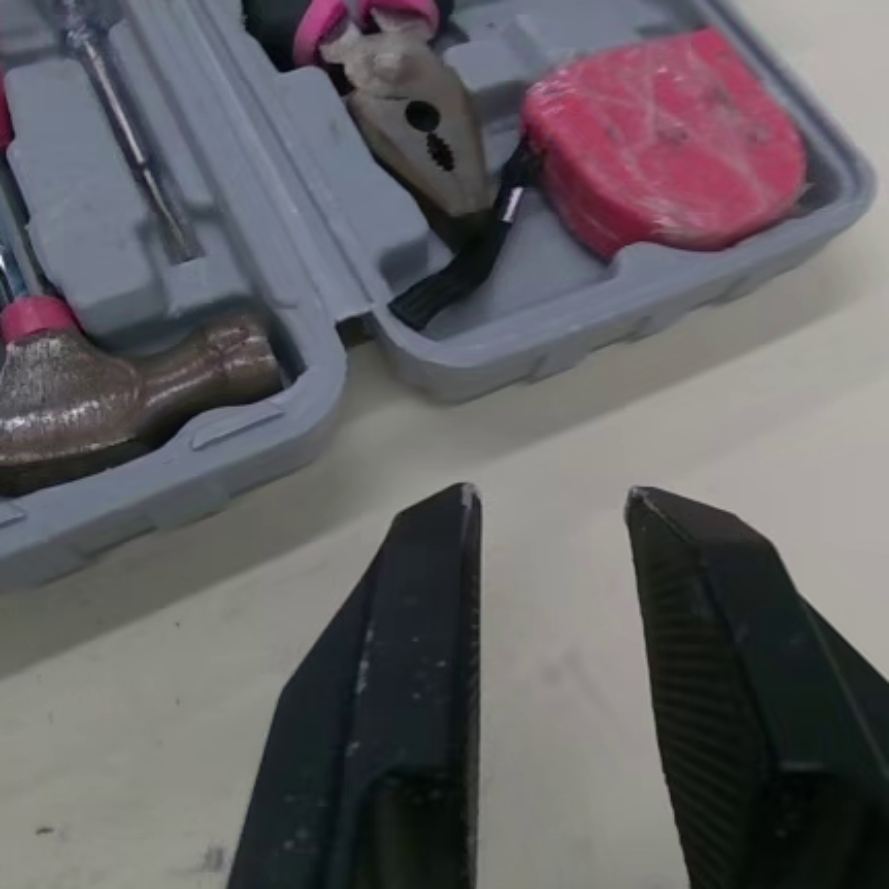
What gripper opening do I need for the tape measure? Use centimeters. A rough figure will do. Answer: 6
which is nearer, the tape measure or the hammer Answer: hammer
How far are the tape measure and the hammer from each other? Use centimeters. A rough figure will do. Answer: 13
